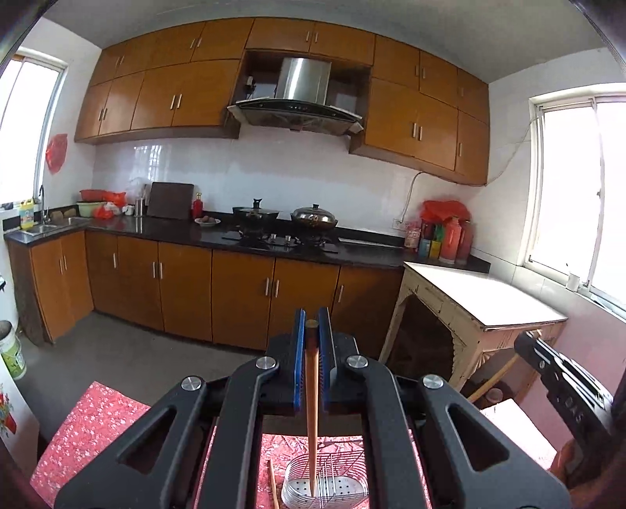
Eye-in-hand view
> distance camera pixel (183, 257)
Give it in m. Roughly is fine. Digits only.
1.3
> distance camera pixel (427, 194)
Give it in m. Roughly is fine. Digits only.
1.9
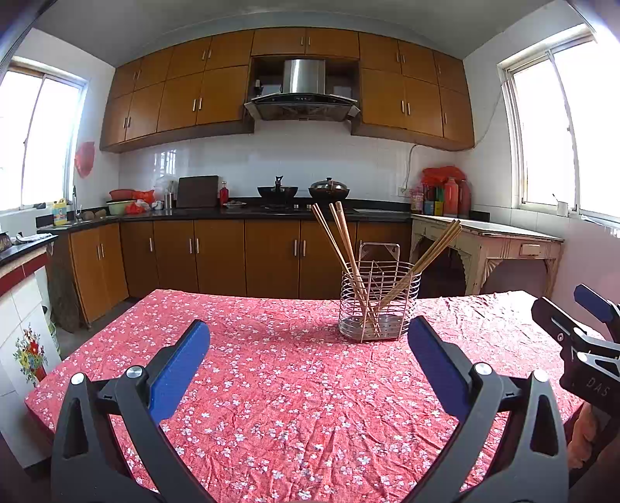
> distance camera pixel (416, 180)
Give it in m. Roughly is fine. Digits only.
2.0
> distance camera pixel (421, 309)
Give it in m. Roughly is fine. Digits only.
0.5
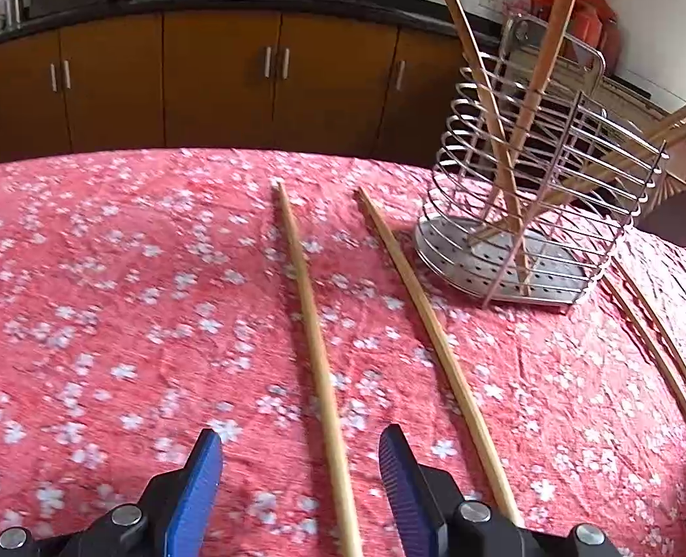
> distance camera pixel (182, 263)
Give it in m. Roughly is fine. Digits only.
0.2
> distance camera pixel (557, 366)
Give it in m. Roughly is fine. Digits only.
0.2
